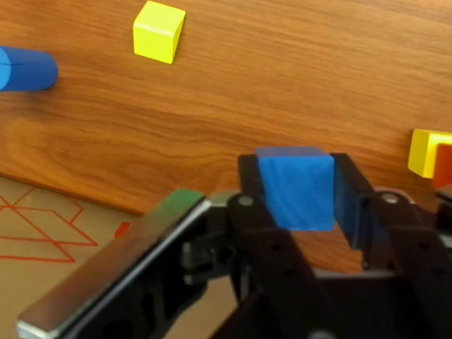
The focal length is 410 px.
Were the photo printed and hung upside down on a wall, which of the blue cube @ x=295, y=168 or the yellow block @ x=159, y=18 would be seen nearer the floor?
A: the yellow block
B: the blue cube
A: the yellow block
To get the blue cylinder @ x=4, y=69 sharp after focusing on the blue cube @ x=295, y=168, would the focus have to move farther out?
A: yes
B: no
A: yes
If a finger tracing straight across the picture must touch the blue cylinder @ x=4, y=69 before the blue cube @ x=295, y=168, does it start from the right or left?
A: right
B: left
B: left
If you number the objects in this photo along a horizontal line so that the blue cube @ x=295, y=168 gets a smaller number than the yellow block @ x=159, y=18, do you start counting from the right or left?
A: left
B: right
B: right
Which direction, right or left, would you tug the blue cylinder @ x=4, y=69 to get it farther from the middle of the image?
A: left
B: right
A: left
Would the blue cylinder @ x=4, y=69 need a longer hook than the blue cube @ x=295, y=168 to pull it in to the camera?
A: no
B: yes
B: yes
